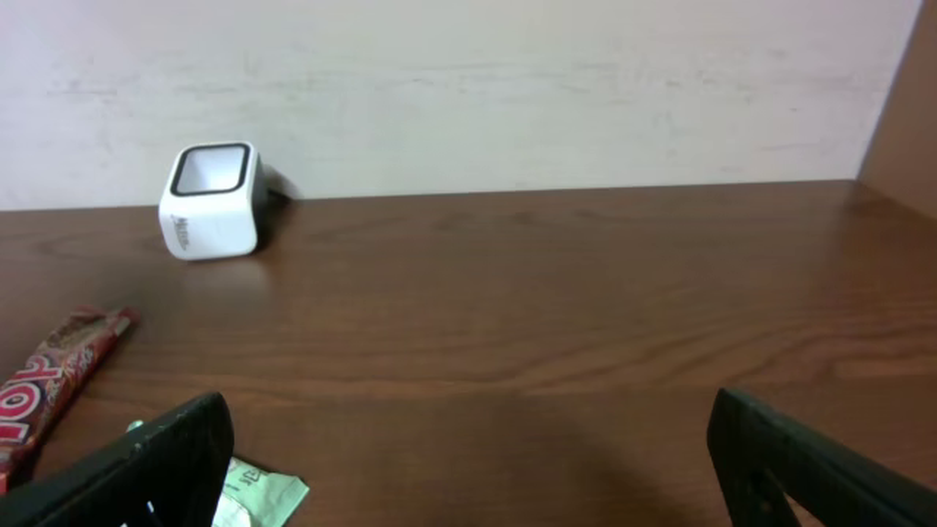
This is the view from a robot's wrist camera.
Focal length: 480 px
**Quick one: lateral offset from the jaws to the red snack wrapper in inches?**
10.8 left

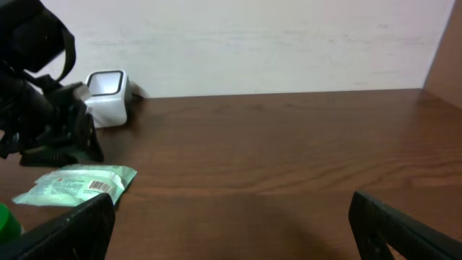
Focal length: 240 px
**Quick one: lateral offset from the jaws to the pale green packet in inches?**
8.3 left

